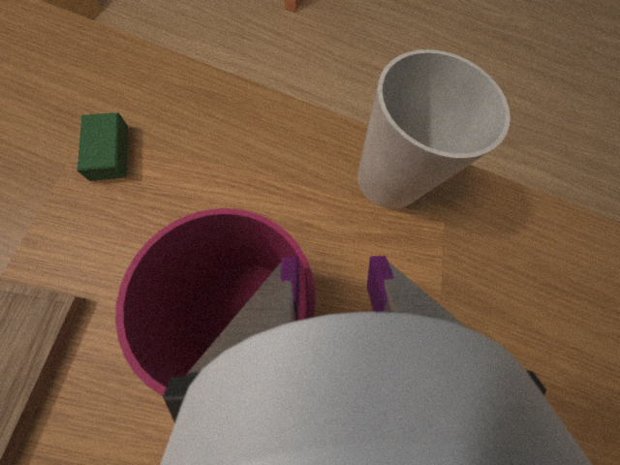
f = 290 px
the block seen at (103, 146) distance from viewpoint (centimetres) = 24.1
measured distance the block seen at (103, 146) to the cup seen at (435, 117) (centimetres) = 27.4
point (423, 190) distance from viewpoint (centimetres) = 22.6
the mug seen at (198, 288) z distance from camera (centimetres) = 21.6
point (410, 86) range from camera (centimetres) = 22.2
spatial distance point (410, 86) to the mug seen at (198, 288) (centimetres) = 22.0
point (13, 158) z-depth (centimetres) = 25.0
the cup seen at (435, 117) range from camera (centimetres) = 24.0
